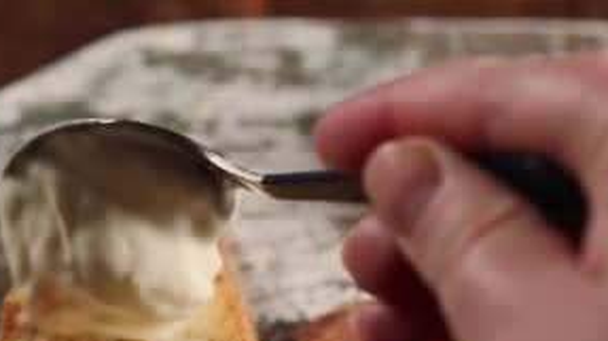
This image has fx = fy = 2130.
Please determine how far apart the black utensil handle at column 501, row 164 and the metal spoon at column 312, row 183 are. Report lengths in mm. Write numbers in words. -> forty-six millimetres
